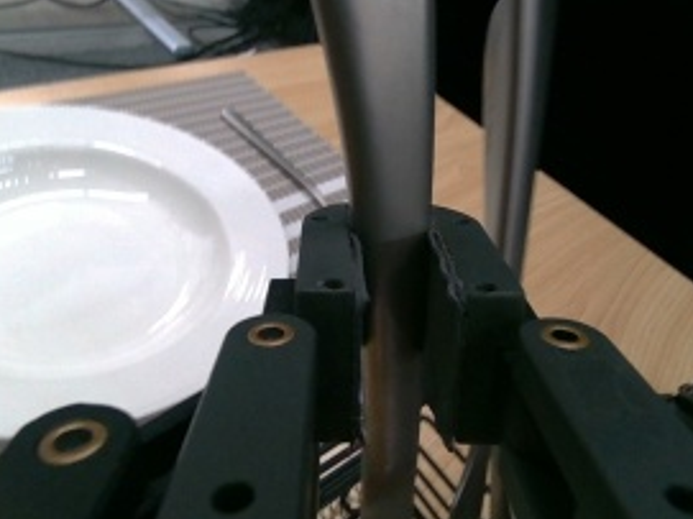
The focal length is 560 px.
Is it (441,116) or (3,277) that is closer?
(3,277)

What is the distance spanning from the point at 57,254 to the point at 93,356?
68mm

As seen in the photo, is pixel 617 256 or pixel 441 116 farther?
pixel 441 116

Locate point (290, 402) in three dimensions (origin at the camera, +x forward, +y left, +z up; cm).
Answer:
(6.1, 0.6, -1.6)

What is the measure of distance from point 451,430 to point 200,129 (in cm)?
37.0

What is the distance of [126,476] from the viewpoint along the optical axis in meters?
0.056

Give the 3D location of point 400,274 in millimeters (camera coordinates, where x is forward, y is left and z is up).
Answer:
(96, -9, -3)

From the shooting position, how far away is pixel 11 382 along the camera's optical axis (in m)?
0.215

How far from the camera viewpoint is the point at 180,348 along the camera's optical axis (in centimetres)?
24.4

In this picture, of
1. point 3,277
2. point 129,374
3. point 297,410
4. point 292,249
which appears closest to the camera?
point 297,410

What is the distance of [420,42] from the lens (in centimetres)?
8.2

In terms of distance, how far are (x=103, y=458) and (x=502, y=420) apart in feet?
0.178

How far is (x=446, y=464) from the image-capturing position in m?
0.275

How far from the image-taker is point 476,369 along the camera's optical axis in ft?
0.263

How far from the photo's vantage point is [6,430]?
0.632 ft

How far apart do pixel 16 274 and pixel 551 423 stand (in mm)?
279

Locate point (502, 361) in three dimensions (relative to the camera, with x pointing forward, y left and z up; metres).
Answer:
(0.079, -0.022, -0.015)

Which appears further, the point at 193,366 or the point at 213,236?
the point at 213,236

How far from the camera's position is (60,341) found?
25.4cm

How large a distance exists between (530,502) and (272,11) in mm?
1989

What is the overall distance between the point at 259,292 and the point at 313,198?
5.23 inches

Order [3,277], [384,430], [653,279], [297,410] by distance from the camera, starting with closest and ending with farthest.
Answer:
[297,410] < [384,430] < [3,277] < [653,279]

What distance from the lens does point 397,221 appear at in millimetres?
92
